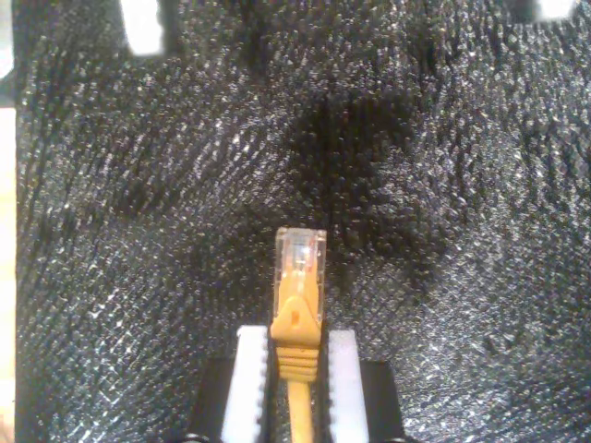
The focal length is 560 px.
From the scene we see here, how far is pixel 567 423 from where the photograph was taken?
0.37 m

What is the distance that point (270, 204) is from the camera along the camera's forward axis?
401 millimetres

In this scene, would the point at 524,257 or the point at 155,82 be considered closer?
the point at 524,257

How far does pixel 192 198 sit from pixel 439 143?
17.9 cm

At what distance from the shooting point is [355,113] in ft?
1.30

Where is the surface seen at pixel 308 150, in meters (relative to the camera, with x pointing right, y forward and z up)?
(0.005, 0.399, 0.049)

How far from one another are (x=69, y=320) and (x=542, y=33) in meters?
0.39

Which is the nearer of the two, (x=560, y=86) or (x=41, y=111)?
(x=560, y=86)

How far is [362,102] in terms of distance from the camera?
1.295 ft

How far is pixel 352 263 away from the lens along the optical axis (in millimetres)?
393

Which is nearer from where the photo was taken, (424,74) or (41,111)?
(424,74)

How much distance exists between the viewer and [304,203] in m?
0.40

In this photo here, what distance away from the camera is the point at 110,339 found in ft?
1.36

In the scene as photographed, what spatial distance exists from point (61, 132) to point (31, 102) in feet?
0.11

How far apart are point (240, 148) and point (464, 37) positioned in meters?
0.17

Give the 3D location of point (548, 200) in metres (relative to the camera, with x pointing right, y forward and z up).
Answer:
(0.164, 0.379, 0.013)

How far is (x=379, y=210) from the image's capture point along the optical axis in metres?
0.39

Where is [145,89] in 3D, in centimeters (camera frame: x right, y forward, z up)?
(-11.5, 41.5, 9.5)

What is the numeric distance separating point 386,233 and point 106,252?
0.21m

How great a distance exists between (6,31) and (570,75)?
0.41m

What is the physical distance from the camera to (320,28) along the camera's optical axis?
1.307 feet
